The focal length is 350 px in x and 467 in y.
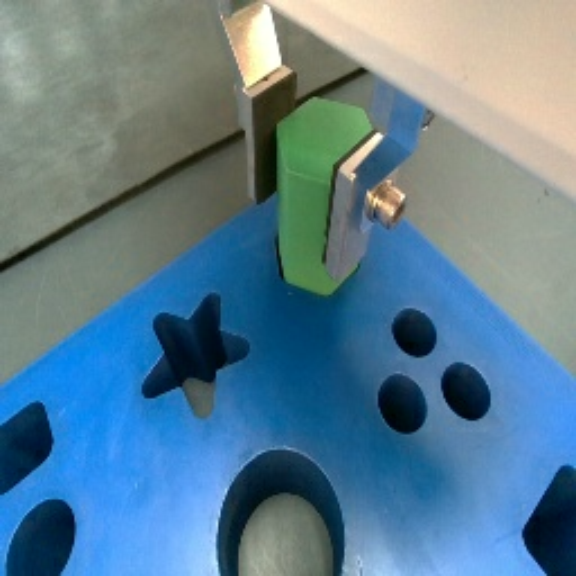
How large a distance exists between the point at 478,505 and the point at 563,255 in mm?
179

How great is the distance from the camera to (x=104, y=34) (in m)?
0.252

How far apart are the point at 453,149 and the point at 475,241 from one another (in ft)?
0.250

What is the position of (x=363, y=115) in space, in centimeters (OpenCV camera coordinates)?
(3.3, -5.2, 14.0)

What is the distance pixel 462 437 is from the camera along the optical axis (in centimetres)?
13.2

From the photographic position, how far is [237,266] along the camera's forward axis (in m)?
0.174

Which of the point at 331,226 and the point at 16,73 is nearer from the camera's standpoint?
the point at 331,226

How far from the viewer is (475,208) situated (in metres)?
0.255

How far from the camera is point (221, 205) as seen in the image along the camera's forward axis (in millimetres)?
266

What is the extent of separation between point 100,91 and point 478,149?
295 millimetres

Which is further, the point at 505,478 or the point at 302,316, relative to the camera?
the point at 302,316

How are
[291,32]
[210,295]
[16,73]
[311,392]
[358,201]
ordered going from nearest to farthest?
[358,201], [311,392], [210,295], [16,73], [291,32]

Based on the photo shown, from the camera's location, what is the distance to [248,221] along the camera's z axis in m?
0.188

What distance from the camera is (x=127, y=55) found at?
259 mm

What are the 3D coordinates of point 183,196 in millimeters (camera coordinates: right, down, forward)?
(-76, -54, 272)

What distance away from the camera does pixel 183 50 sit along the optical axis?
273mm

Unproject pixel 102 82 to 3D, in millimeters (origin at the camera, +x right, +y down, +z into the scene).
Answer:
(-130, -114, 254)

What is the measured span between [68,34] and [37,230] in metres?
0.105

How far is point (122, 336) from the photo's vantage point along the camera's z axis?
158 millimetres

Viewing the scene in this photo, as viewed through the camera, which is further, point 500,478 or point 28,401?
point 28,401

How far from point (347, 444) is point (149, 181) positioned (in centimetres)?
22.0

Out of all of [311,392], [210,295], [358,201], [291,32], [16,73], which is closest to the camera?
[358,201]

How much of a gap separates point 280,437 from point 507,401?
0.295 ft
